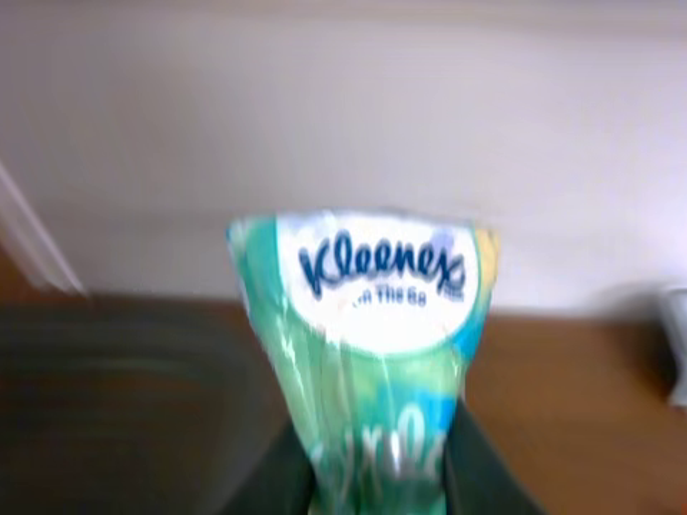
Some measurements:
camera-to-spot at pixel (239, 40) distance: 417 millimetres
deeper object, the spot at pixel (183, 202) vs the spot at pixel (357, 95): The spot at pixel (183, 202)
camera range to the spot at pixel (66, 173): 537 millimetres
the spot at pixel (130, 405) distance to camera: 294 millimetres
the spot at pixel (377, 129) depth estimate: 455 millimetres
